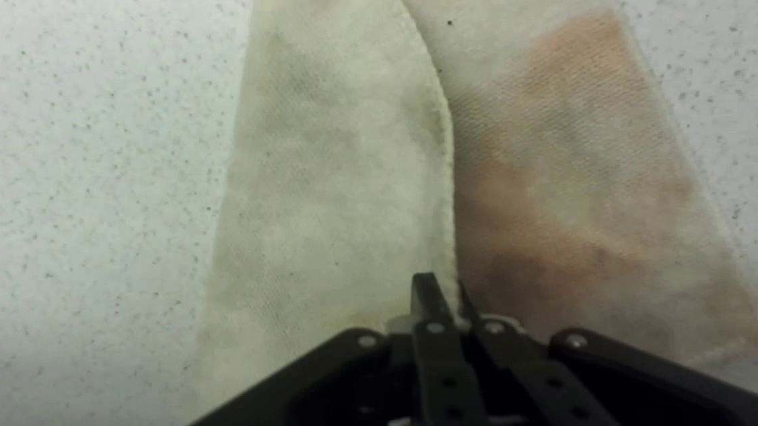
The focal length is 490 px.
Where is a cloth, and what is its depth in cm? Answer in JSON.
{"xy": [419, 99], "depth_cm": 20.4}
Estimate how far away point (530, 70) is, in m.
0.20
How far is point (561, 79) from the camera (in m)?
0.20
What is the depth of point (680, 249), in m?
0.21
